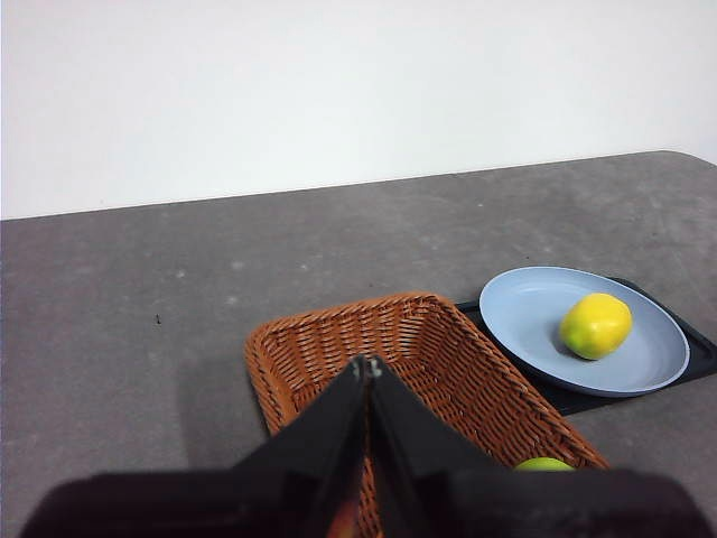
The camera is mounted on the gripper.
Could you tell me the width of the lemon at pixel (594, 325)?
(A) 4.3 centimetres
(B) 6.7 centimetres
(B) 6.7 centimetres
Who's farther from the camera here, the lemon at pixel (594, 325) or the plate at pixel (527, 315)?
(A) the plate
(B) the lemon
(A) the plate
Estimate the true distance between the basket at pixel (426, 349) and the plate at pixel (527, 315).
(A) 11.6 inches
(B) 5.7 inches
(B) 5.7 inches
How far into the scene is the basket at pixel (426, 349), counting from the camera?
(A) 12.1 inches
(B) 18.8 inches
(B) 18.8 inches
